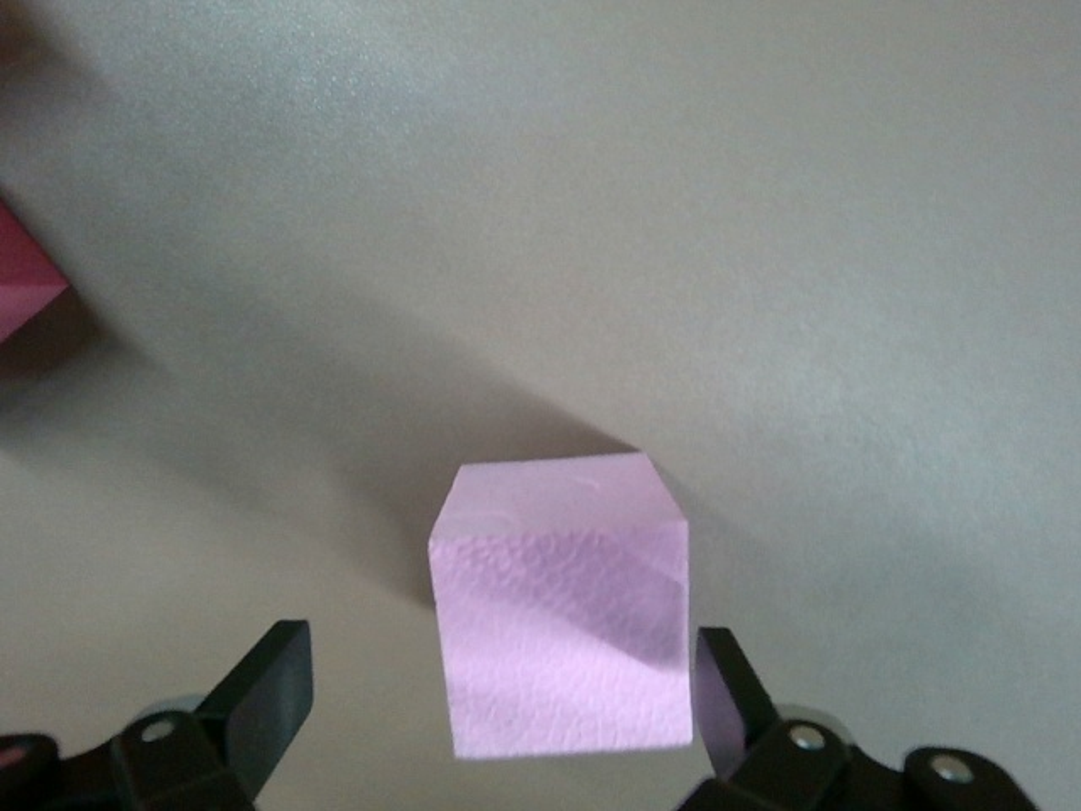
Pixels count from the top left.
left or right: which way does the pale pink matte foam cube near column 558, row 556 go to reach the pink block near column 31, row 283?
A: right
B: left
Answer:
B: left
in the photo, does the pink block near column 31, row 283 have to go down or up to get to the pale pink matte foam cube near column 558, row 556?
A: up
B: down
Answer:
B: down
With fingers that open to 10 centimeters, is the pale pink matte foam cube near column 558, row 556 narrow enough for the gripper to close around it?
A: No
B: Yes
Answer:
B: Yes
